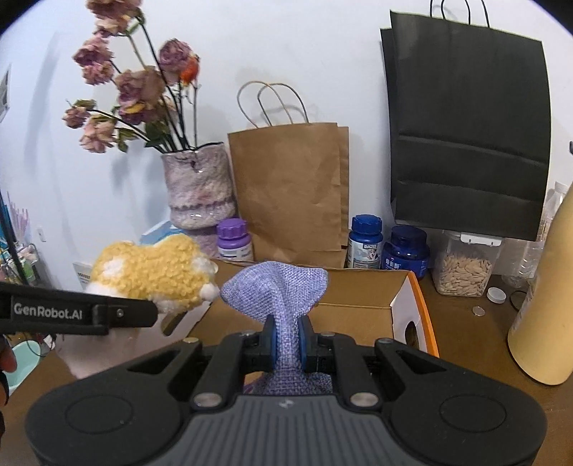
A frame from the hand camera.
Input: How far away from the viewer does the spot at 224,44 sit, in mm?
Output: 400
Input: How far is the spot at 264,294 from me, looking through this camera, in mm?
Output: 152
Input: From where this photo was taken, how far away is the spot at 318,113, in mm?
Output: 433
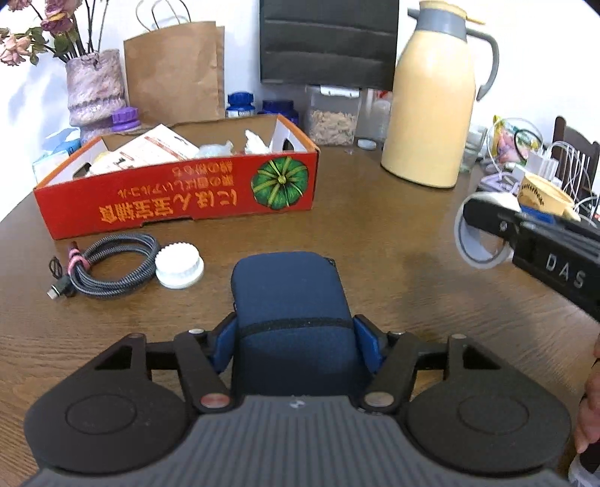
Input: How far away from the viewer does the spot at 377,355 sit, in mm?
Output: 100
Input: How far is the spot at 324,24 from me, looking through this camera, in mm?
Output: 390
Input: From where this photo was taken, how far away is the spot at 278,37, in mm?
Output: 395
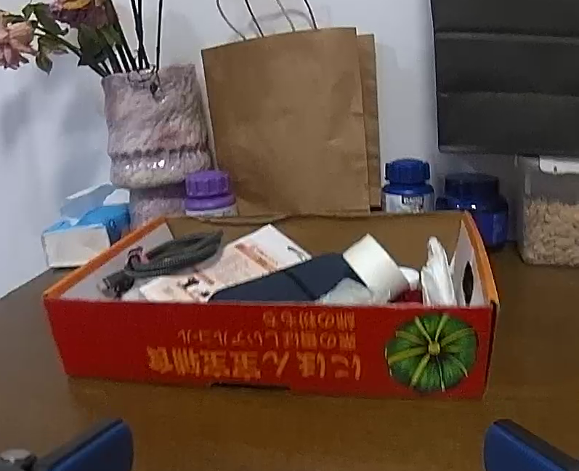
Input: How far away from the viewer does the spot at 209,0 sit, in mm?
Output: 698
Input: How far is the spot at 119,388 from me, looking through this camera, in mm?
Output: 389
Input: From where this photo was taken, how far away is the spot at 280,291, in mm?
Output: 407
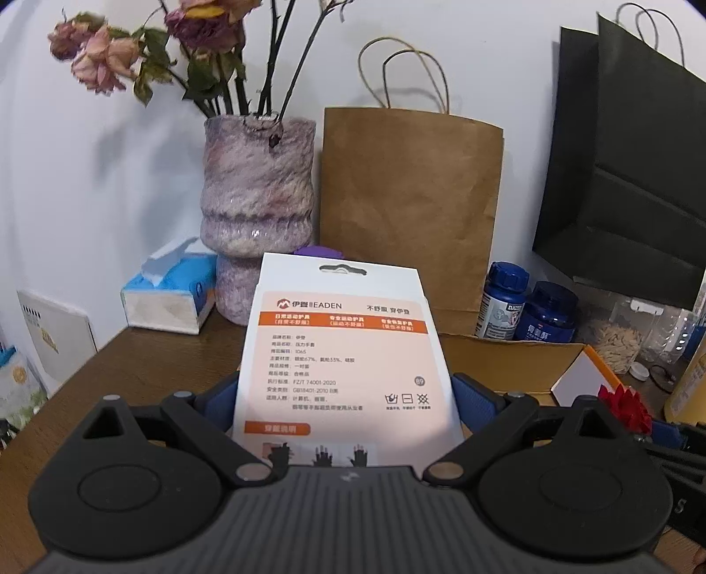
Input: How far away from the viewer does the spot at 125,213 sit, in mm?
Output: 477
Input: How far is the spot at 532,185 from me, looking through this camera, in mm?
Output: 378
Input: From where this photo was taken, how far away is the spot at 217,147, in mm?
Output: 291
